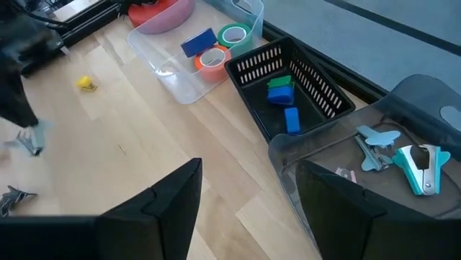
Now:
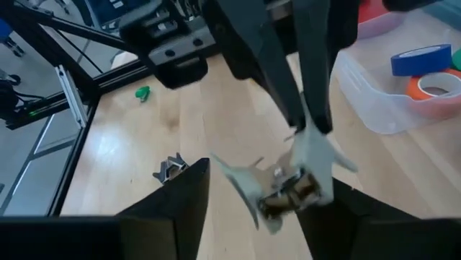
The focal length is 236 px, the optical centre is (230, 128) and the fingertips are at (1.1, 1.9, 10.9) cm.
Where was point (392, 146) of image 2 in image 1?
[197, 111]
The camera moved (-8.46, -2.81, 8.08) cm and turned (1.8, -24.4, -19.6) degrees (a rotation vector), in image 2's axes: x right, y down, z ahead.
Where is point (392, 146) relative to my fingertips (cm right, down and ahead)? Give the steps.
Same point in image 1: (197, 111)
Lens distortion: small
Corrected for the turn = (197, 111) rotated by (-1.8, 24.4, 19.6) degrees = (304, 125)
Parallax in x = 304 − 392 = -88 px
Pixels from centre = 304 − 230 = 74 px
Depth = (focal length × move right − pixels from centre × move ahead) ÷ parallax = (236 × (-8.46) − 74 × 8.08) ÷ (-88) = (-1996.56 − 597.92) ÷ (-88) = -2594.48 ÷ (-88) = 29.5 cm
Right of the camera ≈ 20.7 cm
Down from the camera ≈ 2.3 cm
Offset = (right, down, depth) − fingertips = (20.7, 2.3, 29.5) − (1.1, 1.9, 10.9) = (19.6, 0.4, 18.6) cm
Would the fingertips close on that exact spot? no
